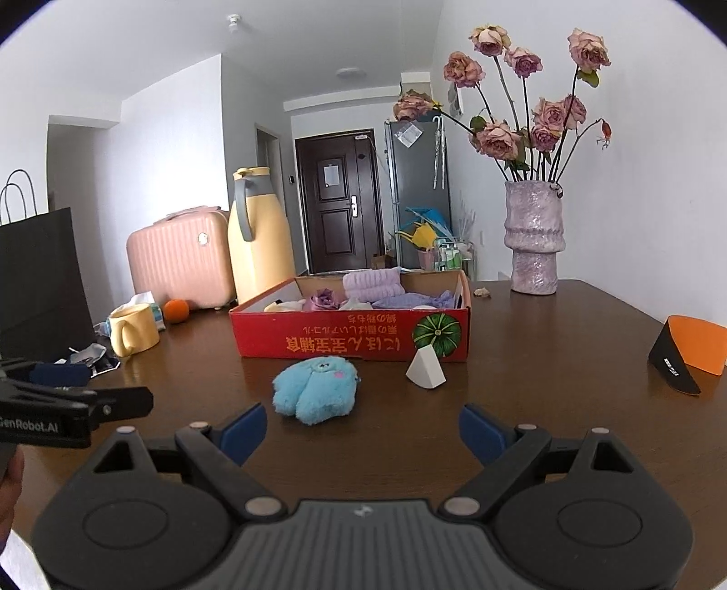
If the vase were pushed a little toward the left edge of the frame, would it get farther from the centre?
[A] yes [B] no
-> B
A vertical line sweeps across the photo from left to right. Which does it reach last, the light blue plush or the vase?
[A] the light blue plush [B] the vase
-> B
Considering only the light blue plush and the vase, is the light blue plush in the background or the foreground?
[A] the background [B] the foreground
-> B
